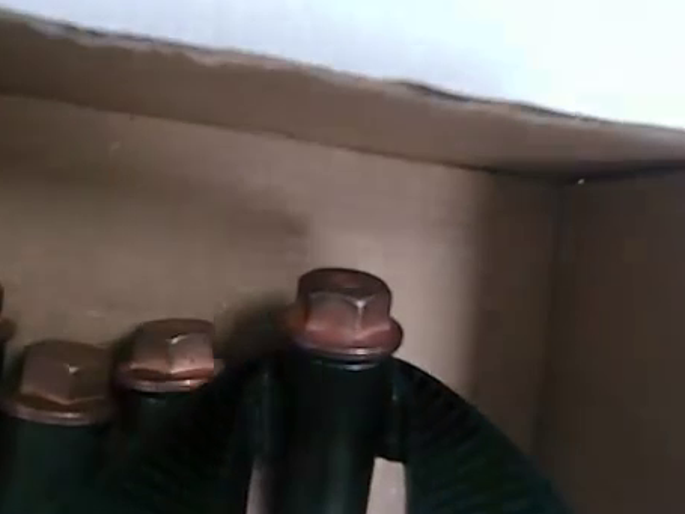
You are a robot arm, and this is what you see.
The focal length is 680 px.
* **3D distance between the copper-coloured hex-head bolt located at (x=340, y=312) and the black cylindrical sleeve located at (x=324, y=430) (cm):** 2.1
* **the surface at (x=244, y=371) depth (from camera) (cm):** 11.8
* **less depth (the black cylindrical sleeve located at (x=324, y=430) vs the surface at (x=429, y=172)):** black cylindrical sleeve located at (x=324, y=430)
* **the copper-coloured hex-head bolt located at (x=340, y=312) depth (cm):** 10.9
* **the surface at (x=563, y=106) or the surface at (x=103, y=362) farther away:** surface at (x=563, y=106)
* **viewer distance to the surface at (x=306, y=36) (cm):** 13.2
